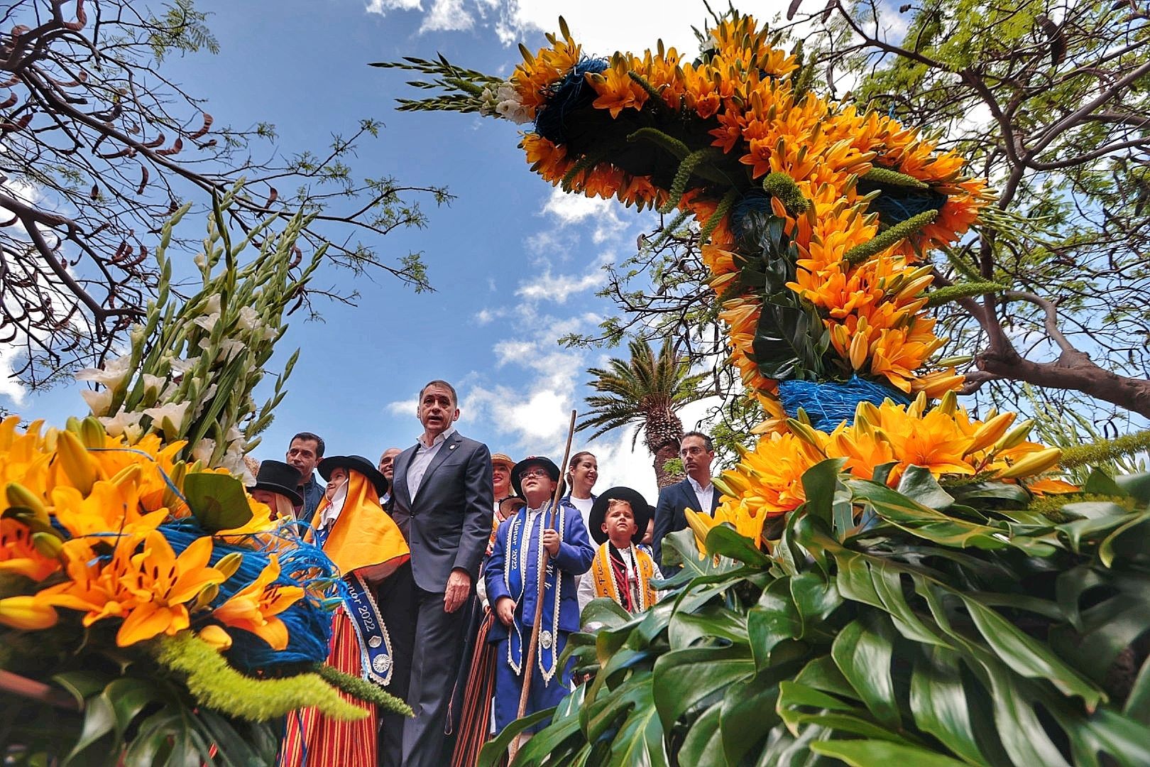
The real-world length of the wooden staff comes to approximately 140cm.
Measured along its longest side, the black wide-brim hat @ <354, 467> is about 31cm.
Side to side, the width of the green amaranth spike @ <246, 688> is about 5cm.
Of the pair the green amaranth spike @ <246, 688> and the wooden staff, the one farther out is the wooden staff.
Measured point to point, the black wide-brim hat @ <354, 467> and the green amaranth spike @ <246, 688> are 233cm apart.
The estimated depth of the black wide-brim hat @ <354, 467> from the camera is 315cm.
